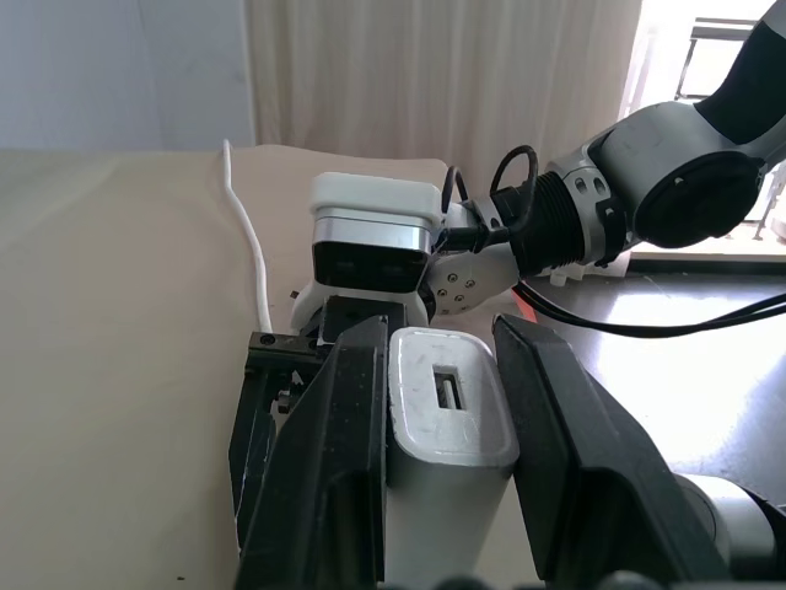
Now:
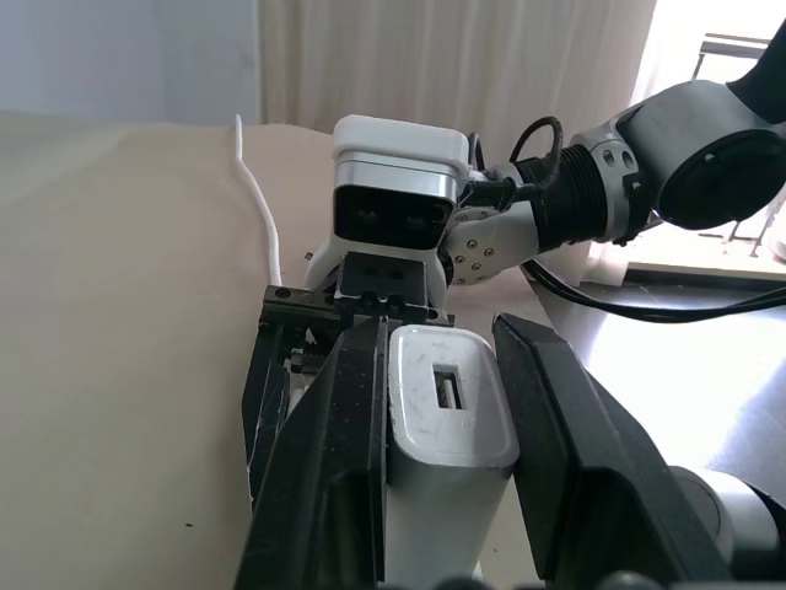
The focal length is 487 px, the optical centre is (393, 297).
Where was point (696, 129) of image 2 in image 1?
[665, 152]
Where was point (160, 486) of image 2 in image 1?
[152, 540]
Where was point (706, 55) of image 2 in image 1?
[698, 41]
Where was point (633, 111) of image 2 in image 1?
[604, 135]
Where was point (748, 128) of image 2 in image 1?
[715, 150]
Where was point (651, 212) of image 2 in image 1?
[628, 233]
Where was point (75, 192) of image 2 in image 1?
[69, 233]
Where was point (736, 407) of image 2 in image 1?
[745, 394]
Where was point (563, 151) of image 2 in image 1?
[537, 181]
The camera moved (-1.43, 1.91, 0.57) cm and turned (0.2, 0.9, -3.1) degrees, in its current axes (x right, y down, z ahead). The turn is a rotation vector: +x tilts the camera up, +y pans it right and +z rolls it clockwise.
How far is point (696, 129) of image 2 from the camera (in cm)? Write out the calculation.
Same point in image 1: (665, 152)
Lens distortion: small
Without the rotation = (665, 152) rotated by (-0.2, -0.9, 3.1) degrees = (662, 170)
Parallax in y = 170 - 129 = 41 px
Pixels from centre = 170 - 297 = -127 px
Depth = (focal length * move down - pixels from centre * move ahead) / parallax = (487 * 1.91 - (-127) * 0.57) / 41 = (930.17 - (-72.39)) / 41 = 1002.56 / 41 = 24.5 cm
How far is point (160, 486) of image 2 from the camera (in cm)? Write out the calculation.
Same point in image 1: (152, 540)
Lens distortion: small
Without the rotation = (152, 540) rotated by (-0.2, -0.9, 3.1) degrees = (129, 530)
Parallax in y = 530 - 486 = 44 px
Pixels from centre = 530 - 297 = 233 px
Depth = (focal length * move down - pixels from centre * move ahead) / parallax = (487 * 1.91 - 233 * 0.57) / 44 = (930.17 - 132.81) / 44 = 797.36 / 44 = 18.1 cm
